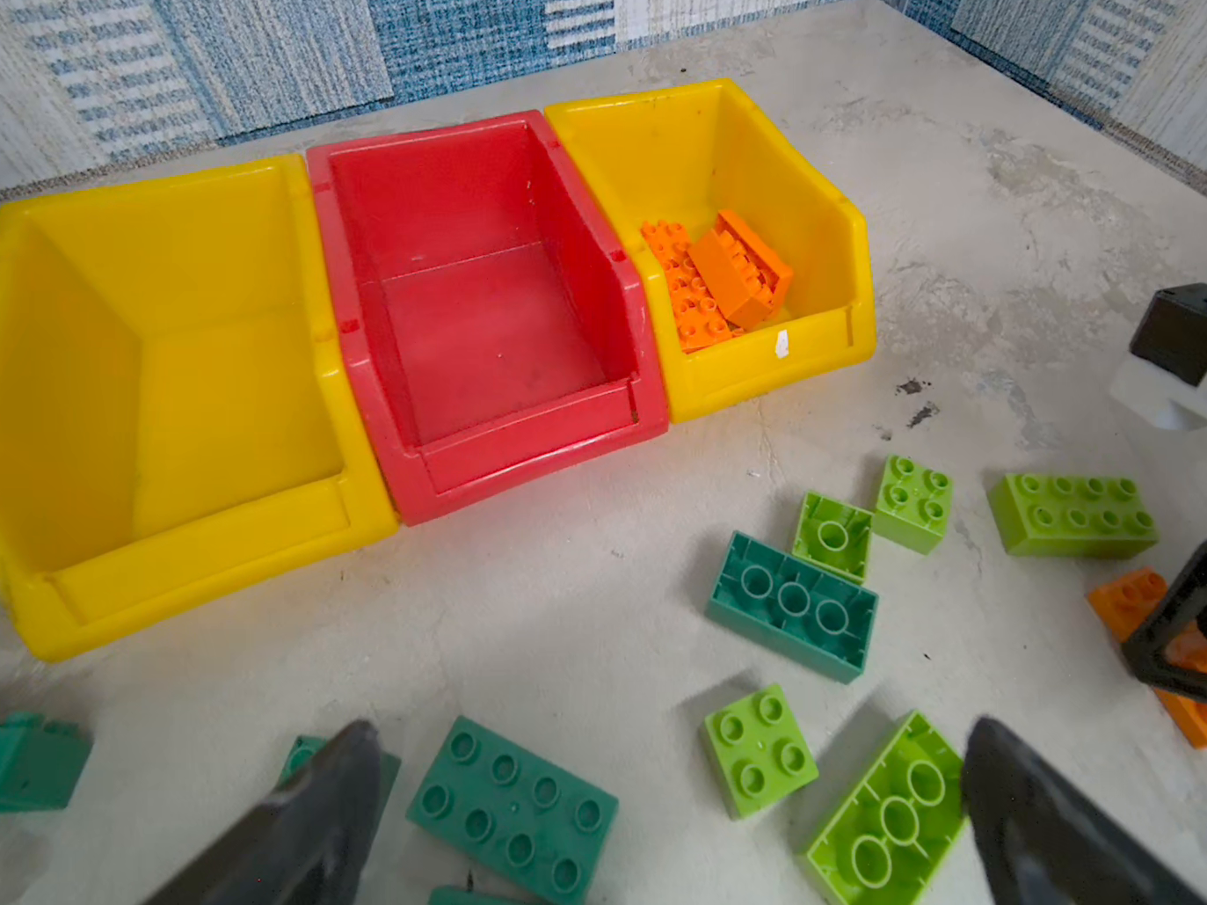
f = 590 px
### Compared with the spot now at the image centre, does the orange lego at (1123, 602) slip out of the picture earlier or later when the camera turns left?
Earlier.

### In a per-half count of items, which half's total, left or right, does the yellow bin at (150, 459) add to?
Left.

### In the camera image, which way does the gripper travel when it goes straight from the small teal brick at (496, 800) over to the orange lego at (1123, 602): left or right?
Right.

